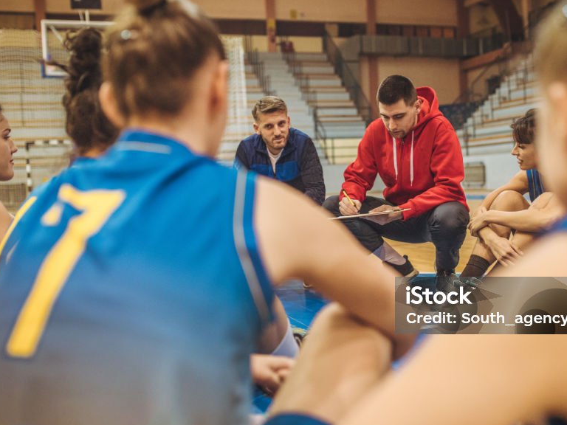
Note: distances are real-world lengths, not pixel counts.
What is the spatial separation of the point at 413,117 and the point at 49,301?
9.43 ft

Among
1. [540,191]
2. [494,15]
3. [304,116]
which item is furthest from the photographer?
[494,15]

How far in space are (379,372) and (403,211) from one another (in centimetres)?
245

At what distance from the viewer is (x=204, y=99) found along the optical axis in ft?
2.69

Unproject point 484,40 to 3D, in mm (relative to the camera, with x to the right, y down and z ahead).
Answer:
(6169, -5289, 16975)

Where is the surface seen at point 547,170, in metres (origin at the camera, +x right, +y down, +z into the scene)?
(0.27, -0.04, 0.57)

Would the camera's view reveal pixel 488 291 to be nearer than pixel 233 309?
No

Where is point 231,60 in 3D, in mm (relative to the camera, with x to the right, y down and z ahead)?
(-914, -2703, 10113)

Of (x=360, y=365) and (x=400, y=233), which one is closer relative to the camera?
(x=360, y=365)

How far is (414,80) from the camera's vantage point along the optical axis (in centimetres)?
1685

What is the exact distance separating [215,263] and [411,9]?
59.9ft

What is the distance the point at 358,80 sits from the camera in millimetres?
16748

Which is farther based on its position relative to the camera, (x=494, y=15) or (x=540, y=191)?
(x=494, y=15)

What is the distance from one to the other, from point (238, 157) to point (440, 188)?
65.3 inches

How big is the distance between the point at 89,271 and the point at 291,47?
16476 millimetres

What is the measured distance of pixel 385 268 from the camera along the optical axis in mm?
835

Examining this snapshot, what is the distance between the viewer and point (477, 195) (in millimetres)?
10187

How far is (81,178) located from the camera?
79cm

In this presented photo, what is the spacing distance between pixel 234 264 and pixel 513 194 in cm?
256

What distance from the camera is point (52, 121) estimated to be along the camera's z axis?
1085 centimetres

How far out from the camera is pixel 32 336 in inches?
27.7

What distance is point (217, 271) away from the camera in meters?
0.67

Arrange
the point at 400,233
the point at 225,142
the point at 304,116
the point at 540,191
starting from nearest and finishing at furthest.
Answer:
1. the point at 540,191
2. the point at 400,233
3. the point at 225,142
4. the point at 304,116
